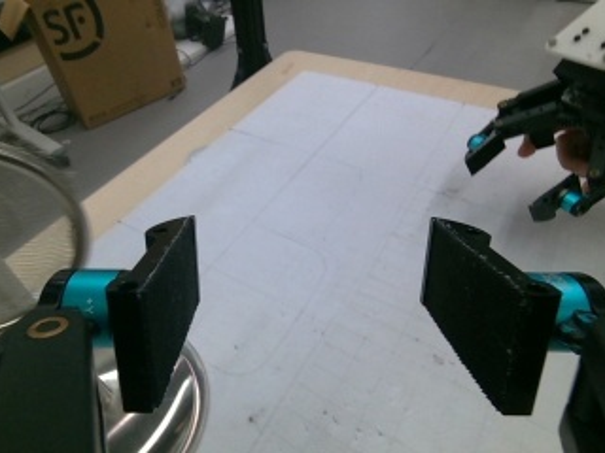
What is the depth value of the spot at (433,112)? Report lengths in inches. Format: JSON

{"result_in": 22.2}

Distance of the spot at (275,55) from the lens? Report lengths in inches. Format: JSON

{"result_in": 90.4}

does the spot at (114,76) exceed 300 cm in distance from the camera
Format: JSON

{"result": false}

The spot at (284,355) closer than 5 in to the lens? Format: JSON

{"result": false}

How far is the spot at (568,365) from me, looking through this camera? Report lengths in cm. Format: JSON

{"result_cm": 31.5}

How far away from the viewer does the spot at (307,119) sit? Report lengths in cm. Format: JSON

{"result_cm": 56.2}

